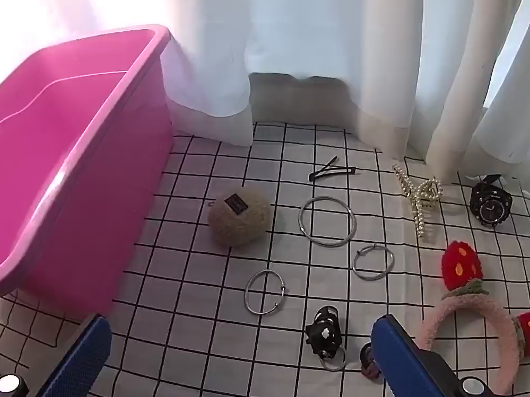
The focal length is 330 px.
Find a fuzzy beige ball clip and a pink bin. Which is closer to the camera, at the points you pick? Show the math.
Fuzzy beige ball clip: pixel (239, 218), depth ≈ 36.1 cm
Pink bin: pixel (40, 167), depth ≈ 44.1 cm
Depths: 36.1 < 44.1
Closer to the camera: fuzzy beige ball clip
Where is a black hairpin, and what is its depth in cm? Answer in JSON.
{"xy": [332, 173], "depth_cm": 43.5}
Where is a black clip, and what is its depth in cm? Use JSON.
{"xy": [324, 337], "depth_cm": 29.2}
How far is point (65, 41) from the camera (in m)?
0.365
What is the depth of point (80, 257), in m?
0.268
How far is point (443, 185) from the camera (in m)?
0.416
